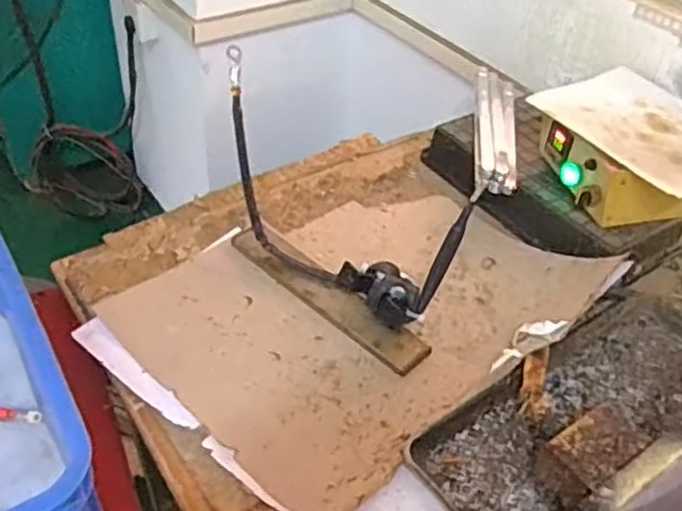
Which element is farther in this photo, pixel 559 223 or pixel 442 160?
pixel 442 160

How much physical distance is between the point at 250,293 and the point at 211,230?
13.2cm

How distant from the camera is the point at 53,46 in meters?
1.846

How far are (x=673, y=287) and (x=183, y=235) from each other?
2.145ft

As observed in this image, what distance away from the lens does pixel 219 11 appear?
1402 millimetres

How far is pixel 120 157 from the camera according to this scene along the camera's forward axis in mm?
2019

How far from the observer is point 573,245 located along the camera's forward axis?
90.5 cm

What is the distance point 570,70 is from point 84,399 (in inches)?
34.67

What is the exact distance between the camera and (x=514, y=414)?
70.9cm

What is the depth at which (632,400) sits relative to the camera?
736 mm

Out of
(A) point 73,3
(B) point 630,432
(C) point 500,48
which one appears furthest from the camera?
(A) point 73,3

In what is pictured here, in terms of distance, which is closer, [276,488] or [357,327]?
[276,488]

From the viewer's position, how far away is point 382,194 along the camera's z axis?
1.028 meters

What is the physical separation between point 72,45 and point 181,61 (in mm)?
553

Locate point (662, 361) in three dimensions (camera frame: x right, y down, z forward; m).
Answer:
(0.368, 0.122, 0.780)

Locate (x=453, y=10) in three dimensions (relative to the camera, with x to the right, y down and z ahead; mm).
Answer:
(218, -474, 1318)

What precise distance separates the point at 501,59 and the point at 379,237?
49.5 cm

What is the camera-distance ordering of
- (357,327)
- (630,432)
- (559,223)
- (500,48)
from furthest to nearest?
1. (500,48)
2. (559,223)
3. (357,327)
4. (630,432)

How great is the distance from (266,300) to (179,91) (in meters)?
0.921

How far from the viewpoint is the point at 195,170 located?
1.718 meters

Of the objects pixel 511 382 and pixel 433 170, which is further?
pixel 433 170

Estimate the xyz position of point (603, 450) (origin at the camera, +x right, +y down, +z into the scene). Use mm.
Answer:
(231, 172, 599)

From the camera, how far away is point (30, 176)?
6.975ft
